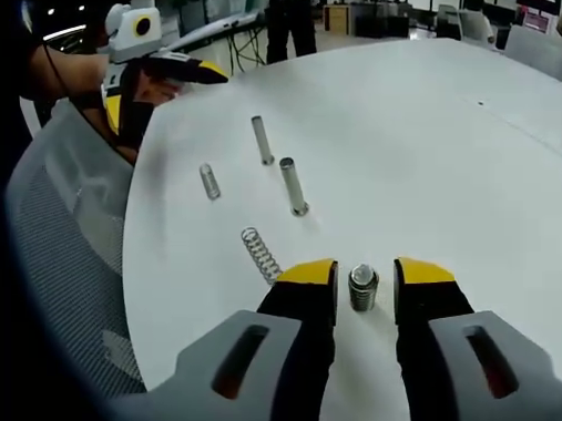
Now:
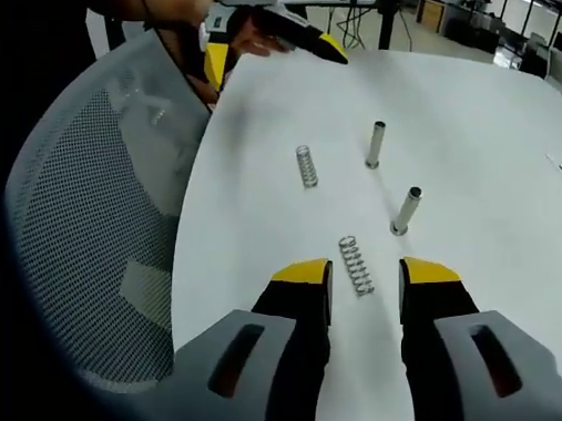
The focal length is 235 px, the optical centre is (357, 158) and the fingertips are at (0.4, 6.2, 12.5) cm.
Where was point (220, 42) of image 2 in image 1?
[114, 95]
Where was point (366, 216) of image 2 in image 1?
[269, 208]
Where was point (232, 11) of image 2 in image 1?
[123, 67]
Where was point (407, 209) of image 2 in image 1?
[292, 184]
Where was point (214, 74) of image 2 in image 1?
[113, 122]
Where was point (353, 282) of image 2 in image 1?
[264, 273]
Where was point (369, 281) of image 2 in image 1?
[277, 270]
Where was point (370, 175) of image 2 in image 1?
[268, 171]
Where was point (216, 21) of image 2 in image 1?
[112, 79]
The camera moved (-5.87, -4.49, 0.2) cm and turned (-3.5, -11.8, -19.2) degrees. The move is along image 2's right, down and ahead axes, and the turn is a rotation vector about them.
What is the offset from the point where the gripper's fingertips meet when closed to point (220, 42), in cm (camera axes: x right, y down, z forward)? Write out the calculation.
In image 1: (114, 95)
Lens distortion: too large to triangulate
Depth by eye ≈ 17.4 cm
Right of the camera ≈ -12.9 cm
Down from the camera ≈ -10.9 cm
Offset = (right, down, depth) − fingertips = (-12.9, -10.9, 17.4) − (0.4, 6.2, 12.5) = (-13.3, -17.1, 4.9) cm
Is that point where the fingertips would close? no
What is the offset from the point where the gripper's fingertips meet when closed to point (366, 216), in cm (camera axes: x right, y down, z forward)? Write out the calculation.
In image 1: (269, 208)
Lens distortion: too large to triangulate
Depth by eye ≈ 22.4 cm
Right of the camera ≈ 0.9 cm
Down from the camera ≈ 5.7 cm
Offset = (right, down, depth) − fingertips = (0.9, 5.7, 22.4) − (0.4, 6.2, 12.5) = (0.5, -0.5, 9.9) cm
Is that point where the fingertips would close? no
